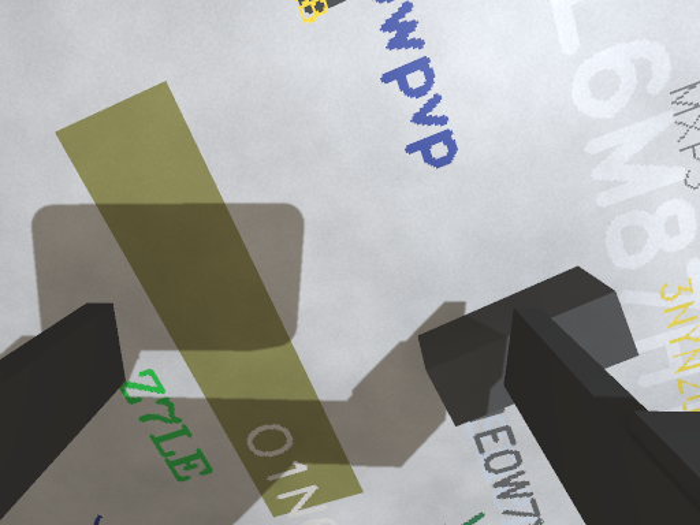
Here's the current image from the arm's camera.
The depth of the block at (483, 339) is 5.3 in.
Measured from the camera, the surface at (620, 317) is 5.0 in away.
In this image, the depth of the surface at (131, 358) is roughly 6.5 in.
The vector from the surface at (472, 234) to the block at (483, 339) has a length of 1.4 in.
